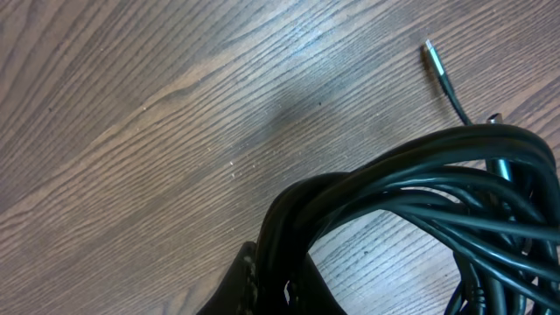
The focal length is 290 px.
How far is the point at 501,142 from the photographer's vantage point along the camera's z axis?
79mm

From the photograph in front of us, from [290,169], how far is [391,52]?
0.405ft

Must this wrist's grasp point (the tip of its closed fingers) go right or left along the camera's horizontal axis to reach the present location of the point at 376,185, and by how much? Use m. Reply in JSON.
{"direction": "right", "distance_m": 0.027}

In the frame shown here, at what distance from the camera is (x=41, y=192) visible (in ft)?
0.88

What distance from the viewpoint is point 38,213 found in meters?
0.27

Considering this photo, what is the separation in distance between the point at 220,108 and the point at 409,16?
165mm

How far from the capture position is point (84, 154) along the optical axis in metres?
0.26

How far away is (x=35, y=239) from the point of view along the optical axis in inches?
11.01

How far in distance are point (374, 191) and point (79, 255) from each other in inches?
12.41

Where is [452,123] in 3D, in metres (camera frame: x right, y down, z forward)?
(0.140, -0.028, 0.230)

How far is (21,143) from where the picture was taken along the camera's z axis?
0.26 meters

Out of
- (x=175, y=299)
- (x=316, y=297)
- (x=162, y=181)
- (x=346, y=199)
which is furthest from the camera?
(x=175, y=299)

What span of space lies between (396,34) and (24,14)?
30.4cm

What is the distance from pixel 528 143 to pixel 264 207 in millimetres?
201

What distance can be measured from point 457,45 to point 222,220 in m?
0.24

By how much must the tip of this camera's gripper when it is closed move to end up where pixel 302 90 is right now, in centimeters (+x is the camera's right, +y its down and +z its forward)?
(1.8, -8.9, 13.7)

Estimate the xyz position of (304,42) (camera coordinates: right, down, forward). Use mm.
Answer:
(18, -91, 224)

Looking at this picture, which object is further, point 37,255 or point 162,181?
point 37,255

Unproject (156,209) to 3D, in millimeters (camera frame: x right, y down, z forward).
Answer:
(-116, 48, 264)

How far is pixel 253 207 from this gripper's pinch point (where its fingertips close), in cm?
16.4

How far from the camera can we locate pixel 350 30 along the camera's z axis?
0.721ft

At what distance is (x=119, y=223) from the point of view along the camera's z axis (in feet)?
0.88

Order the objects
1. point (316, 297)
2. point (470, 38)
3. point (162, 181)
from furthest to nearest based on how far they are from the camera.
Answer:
point (162, 181) → point (470, 38) → point (316, 297)

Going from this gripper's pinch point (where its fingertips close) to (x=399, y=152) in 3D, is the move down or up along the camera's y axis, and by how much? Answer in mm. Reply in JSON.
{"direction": "up", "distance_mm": 35}

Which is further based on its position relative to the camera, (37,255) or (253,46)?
(37,255)

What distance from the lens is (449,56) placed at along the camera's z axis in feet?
0.72
